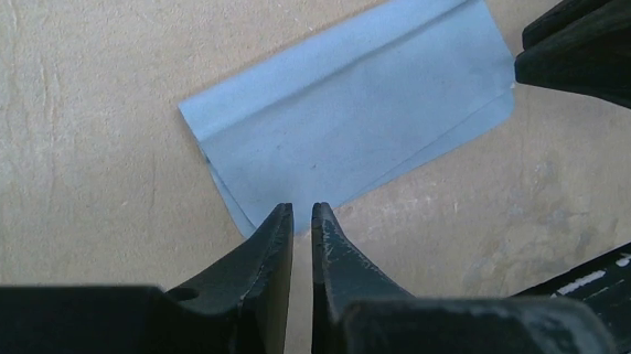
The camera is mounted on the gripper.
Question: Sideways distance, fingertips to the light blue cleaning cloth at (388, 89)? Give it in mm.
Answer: 34 to the right

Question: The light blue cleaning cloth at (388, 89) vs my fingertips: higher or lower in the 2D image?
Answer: higher

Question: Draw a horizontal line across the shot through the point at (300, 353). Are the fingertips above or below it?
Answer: above

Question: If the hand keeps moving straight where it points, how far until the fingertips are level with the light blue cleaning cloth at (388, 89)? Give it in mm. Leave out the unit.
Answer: 54

